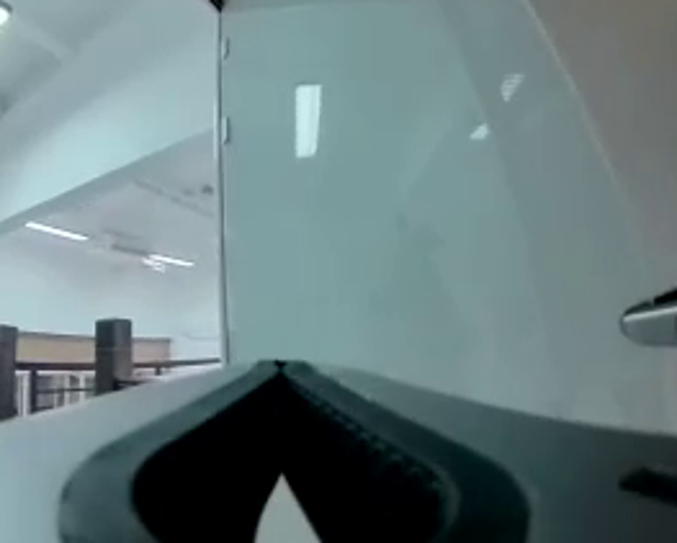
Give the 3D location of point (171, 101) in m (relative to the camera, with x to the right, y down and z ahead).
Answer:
(-0.964, -0.955, 1.944)

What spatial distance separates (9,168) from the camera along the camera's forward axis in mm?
2606

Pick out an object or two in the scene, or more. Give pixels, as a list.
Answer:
- open doorway (55, 238)

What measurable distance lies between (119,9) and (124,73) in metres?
0.771

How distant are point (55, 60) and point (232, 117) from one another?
298.1 cm

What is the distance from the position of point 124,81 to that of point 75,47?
1.064 m

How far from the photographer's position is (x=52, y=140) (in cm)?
236.4

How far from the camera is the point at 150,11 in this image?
2.128 metres

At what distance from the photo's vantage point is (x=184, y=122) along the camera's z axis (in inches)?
74.31

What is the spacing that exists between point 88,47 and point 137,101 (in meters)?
1.088

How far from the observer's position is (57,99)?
7.966 feet

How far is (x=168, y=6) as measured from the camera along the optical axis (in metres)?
2.063

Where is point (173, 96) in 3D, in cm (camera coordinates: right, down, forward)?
(-94.8, -98.5, 193.8)

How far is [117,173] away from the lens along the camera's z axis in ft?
6.797

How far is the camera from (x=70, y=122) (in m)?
2.308
